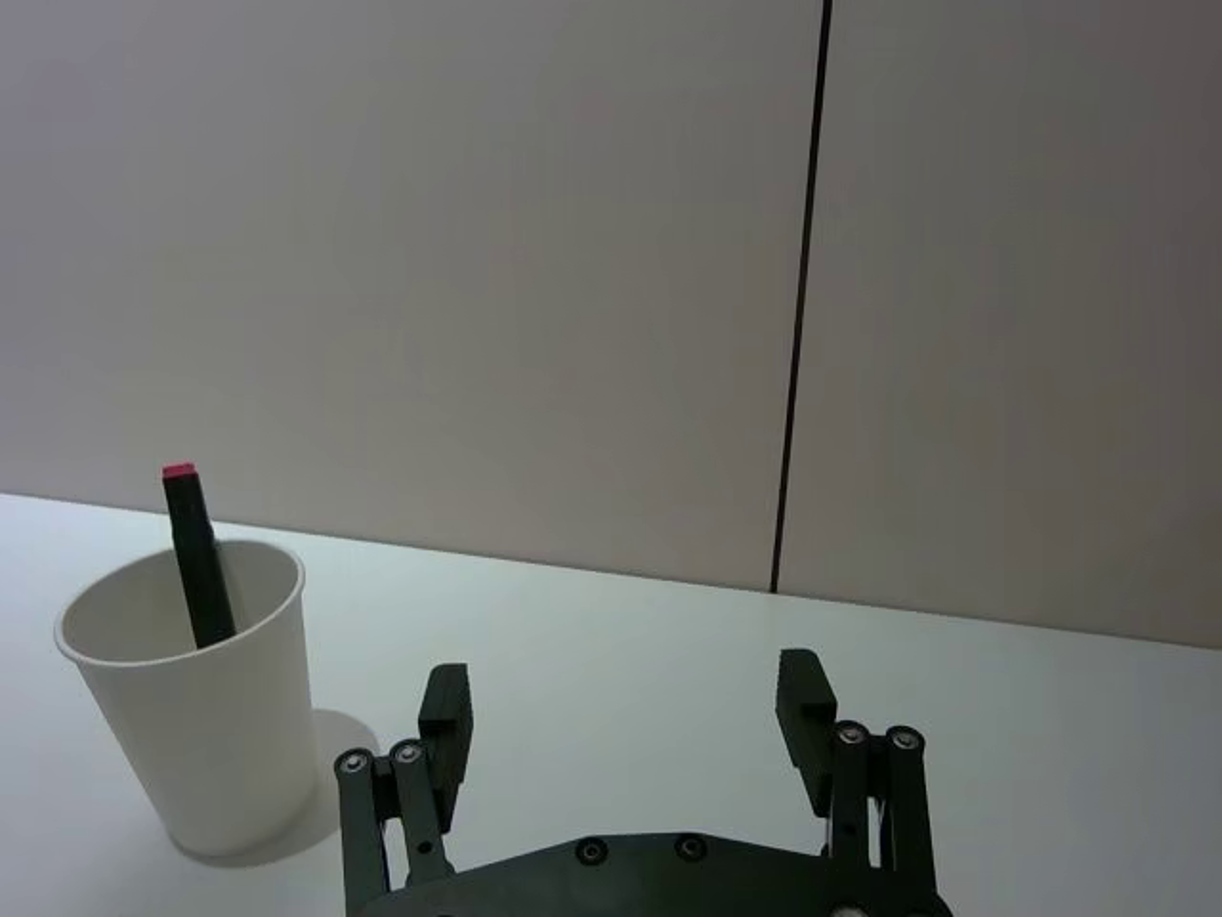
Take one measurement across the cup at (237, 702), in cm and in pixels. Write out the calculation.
Physical size ≈ 13.2 cm
Endpoints: (150, 556), (300, 809)
Size in pixels = √((300 − 150)² + (809 − 556)²) = 294 px
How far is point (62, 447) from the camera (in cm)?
60.6
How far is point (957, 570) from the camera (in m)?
0.48
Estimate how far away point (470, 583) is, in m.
0.53
